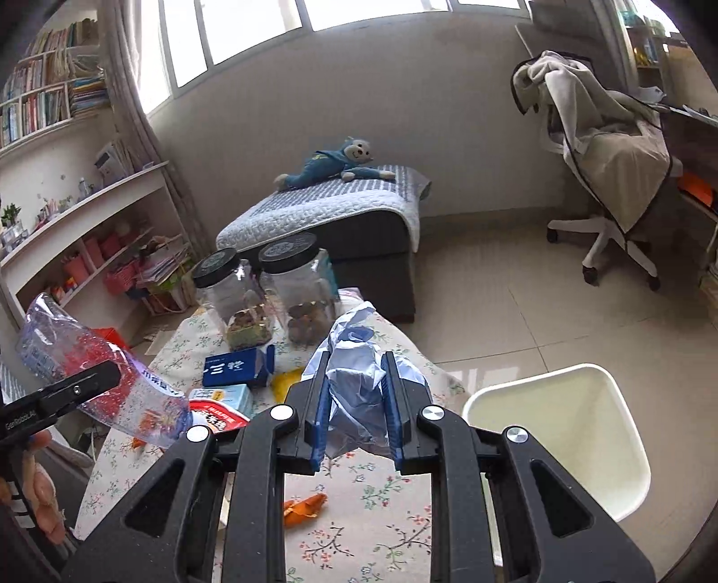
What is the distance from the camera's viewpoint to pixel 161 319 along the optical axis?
124.0cm

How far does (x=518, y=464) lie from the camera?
0.166 feet

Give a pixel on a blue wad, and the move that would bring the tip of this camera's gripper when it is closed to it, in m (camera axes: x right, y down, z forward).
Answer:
(355,372), offset (-0.003, -0.008, -0.031)

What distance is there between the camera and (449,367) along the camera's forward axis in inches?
26.03

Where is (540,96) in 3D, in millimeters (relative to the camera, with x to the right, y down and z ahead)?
(665, -724, 654)

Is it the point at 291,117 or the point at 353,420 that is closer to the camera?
the point at 353,420

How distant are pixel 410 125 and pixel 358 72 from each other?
32.6cm

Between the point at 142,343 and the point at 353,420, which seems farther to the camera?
the point at 142,343

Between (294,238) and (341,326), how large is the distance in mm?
338

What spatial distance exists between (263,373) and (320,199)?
0.49 meters

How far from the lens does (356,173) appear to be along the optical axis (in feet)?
2.71

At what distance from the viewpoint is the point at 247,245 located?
72.5cm

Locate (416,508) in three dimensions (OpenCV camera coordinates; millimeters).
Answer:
(56, 213, 209)

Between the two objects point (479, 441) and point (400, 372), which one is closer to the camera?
point (479, 441)

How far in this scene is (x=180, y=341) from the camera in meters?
0.54

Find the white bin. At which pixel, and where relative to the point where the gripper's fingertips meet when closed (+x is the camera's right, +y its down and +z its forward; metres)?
[561,431], offset (0.311, 0.176, 0.173)

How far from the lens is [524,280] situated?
33.31 inches

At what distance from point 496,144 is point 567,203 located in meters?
0.47

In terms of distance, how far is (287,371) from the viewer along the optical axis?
40.7cm
